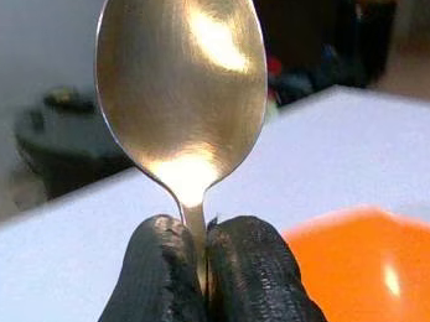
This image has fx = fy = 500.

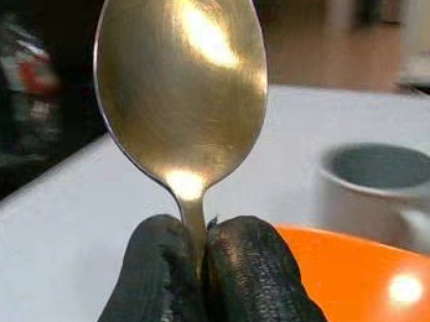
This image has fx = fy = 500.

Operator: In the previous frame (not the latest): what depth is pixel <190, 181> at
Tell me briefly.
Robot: About 11.4 centimeters.
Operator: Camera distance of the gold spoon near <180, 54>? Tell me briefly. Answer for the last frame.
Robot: It's 11.6 centimeters away.
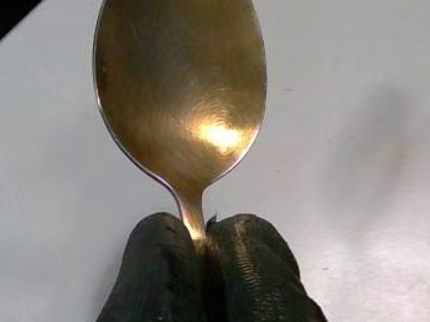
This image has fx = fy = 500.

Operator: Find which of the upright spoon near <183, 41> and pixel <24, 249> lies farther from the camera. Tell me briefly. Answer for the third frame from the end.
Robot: Pixel <24, 249> is the farther one.
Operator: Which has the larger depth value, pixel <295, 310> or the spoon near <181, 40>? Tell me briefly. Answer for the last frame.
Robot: The spoon near <181, 40> is more distant.
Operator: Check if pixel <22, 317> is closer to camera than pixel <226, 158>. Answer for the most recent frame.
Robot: Nope.
